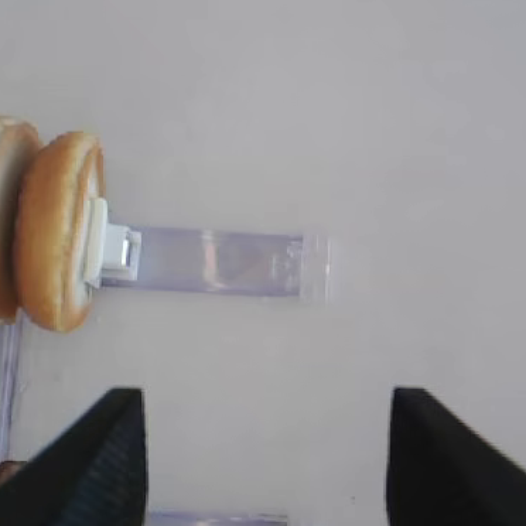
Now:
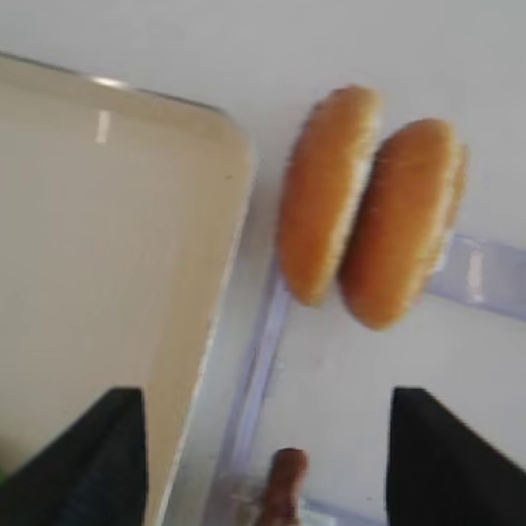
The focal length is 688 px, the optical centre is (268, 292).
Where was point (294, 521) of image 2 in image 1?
out of view
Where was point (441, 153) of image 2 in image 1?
[62, 160]
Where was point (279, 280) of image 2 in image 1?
hidden
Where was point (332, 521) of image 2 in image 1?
hidden
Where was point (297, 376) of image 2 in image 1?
[40, 394]
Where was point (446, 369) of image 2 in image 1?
[174, 356]
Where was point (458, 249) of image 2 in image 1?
[163, 245]
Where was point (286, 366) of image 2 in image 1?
[28, 387]
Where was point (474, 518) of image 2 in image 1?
on the gripper
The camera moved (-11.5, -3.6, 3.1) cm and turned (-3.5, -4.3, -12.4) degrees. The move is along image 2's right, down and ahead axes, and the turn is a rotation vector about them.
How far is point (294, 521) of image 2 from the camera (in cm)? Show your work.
In image 1: out of view, so can't triangulate
Estimated depth ≈ 26.4 cm
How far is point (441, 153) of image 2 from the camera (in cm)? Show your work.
In image 1: (62, 160)
Lens distortion: small
With the camera's turn undone = (62, 160) rotated by (3.5, 4.3, 12.4) degrees = (151, 83)
Disparity in x = 151 - 441 = -290 px
Pixels from centre = 151 - 268 = -117 px
Depth = (focal length × move right - pixels from centre × move ahead) / disparity = (688 × (-11.5) - (-117) × 3.1) / (-290) = (-7912 - (-362.7)) / (-290) = -7549.3 / (-290) = 26.0 cm
